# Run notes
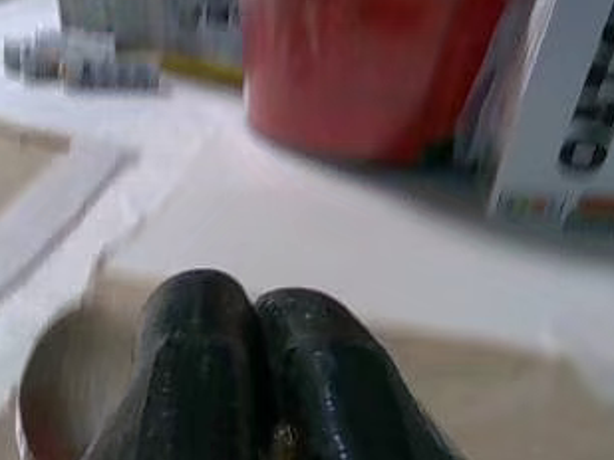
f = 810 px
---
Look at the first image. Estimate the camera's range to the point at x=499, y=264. 254 mm.
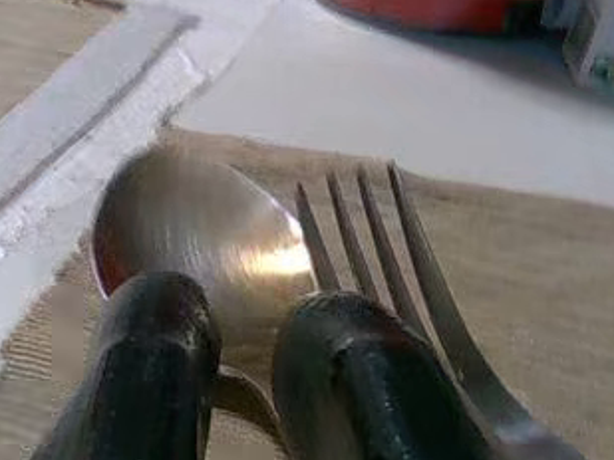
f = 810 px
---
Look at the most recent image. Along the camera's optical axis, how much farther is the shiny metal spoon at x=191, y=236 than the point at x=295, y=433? 57 mm.
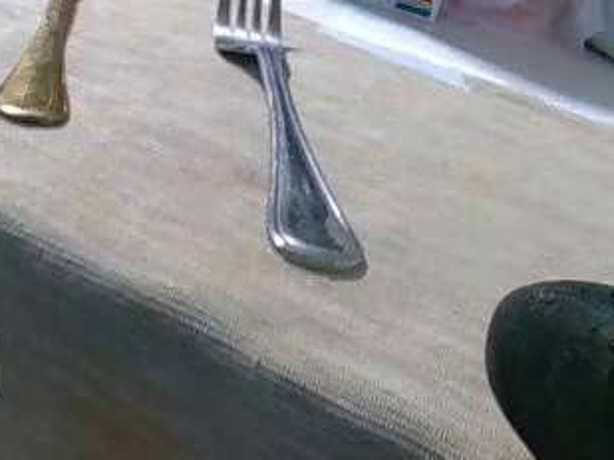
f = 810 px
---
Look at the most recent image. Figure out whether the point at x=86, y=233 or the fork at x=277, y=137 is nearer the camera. The point at x=86, y=233.
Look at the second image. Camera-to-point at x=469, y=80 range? 264 mm.
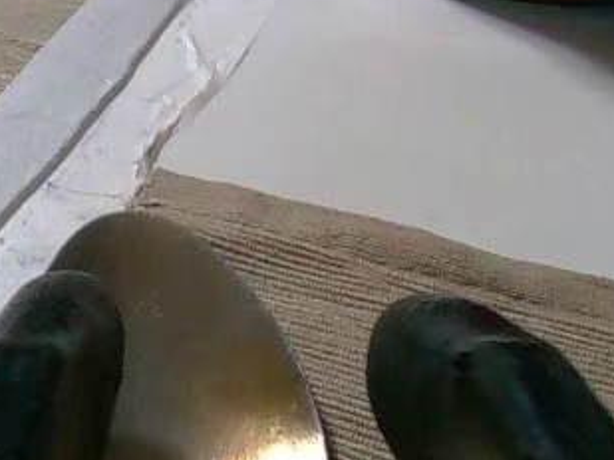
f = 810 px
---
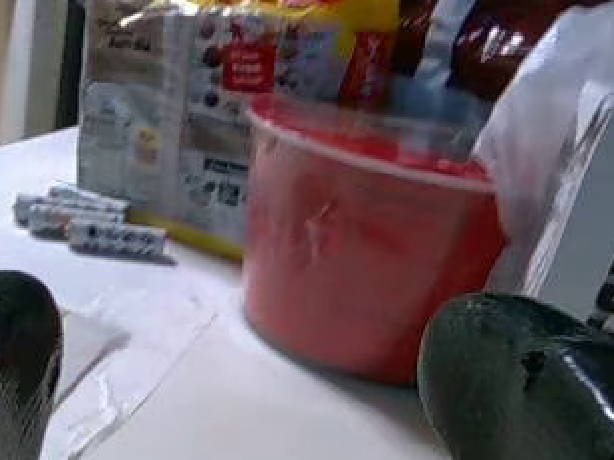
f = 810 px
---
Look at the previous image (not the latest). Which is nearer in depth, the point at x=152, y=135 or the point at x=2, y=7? The point at x=152, y=135.
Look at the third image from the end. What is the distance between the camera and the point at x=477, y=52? 392 mm.
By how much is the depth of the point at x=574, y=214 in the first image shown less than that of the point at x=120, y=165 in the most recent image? 138 mm.
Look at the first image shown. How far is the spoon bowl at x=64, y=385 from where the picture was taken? 164 mm.
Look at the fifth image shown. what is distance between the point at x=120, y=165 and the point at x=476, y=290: 211 mm.
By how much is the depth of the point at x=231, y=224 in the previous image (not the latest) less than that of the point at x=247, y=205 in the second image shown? 25 mm.
